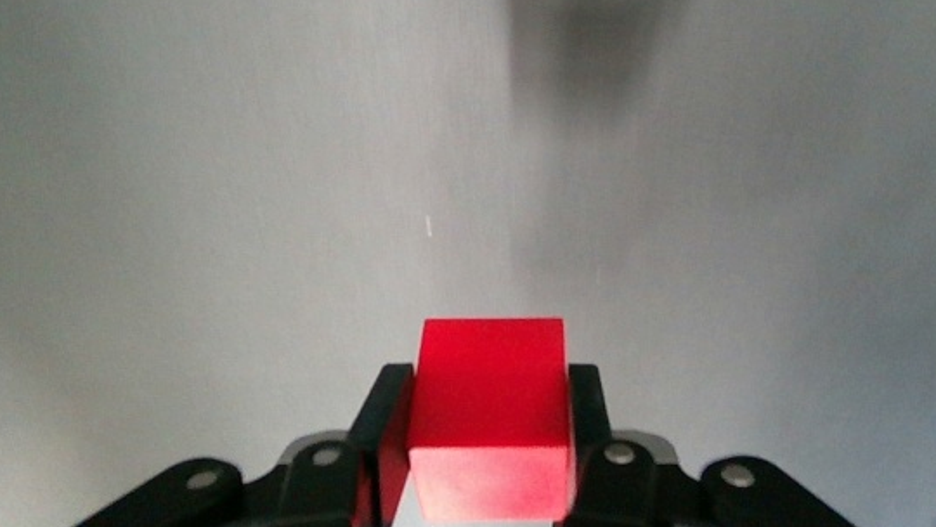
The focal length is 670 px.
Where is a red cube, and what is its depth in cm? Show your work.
Location: (489, 437)
Endpoints: (490, 319), (490, 519)
Size in the image = 519 - 319 = 200 px
Actual size: about 4.4 cm
Depth = focal length * actual size / size in the image = 670 * 4.4 / 200 = 14.7 cm
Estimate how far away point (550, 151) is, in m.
0.23
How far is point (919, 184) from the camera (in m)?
0.23
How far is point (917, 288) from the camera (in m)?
0.27
